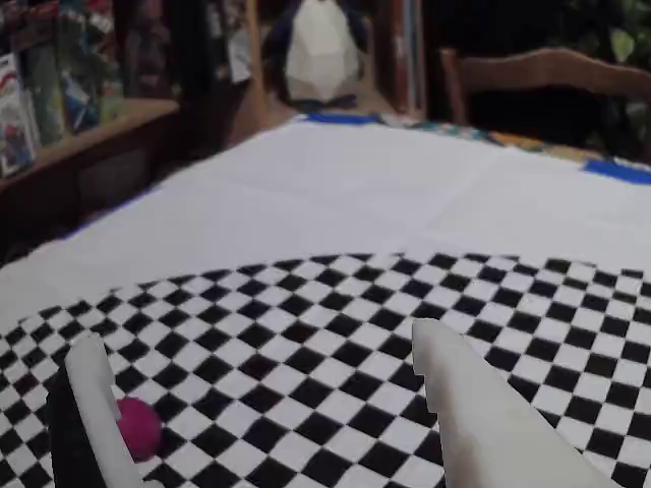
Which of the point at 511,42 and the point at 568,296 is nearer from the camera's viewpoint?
the point at 568,296

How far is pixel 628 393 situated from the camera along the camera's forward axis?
27.8cm

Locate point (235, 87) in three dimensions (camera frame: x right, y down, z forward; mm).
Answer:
(-298, -347, 1210)

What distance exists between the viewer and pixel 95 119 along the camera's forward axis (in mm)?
925

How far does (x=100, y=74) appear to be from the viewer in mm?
899

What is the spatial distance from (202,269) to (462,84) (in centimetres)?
49.9

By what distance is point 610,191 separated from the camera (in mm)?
512

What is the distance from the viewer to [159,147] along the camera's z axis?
132.7cm

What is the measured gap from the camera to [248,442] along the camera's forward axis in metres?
0.27

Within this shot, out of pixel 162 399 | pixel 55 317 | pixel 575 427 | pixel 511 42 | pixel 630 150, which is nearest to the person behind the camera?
pixel 575 427

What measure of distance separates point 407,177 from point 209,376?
314mm

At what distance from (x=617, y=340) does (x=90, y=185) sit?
1.19 metres

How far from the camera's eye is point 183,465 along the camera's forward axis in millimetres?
253

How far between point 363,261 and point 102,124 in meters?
0.76

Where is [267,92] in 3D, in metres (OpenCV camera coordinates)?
(-0.243, -0.364, 1.319)

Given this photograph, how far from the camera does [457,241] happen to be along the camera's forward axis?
442 mm

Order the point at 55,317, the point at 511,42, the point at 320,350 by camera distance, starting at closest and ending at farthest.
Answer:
the point at 320,350, the point at 55,317, the point at 511,42

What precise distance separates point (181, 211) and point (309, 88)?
0.84 m

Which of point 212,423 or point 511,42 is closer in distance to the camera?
point 212,423

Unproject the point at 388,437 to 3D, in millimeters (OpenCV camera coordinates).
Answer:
(11, 101, 271)

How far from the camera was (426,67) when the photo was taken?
1.24m

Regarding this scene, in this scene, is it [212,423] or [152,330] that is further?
[152,330]

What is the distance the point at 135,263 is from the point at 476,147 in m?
0.39
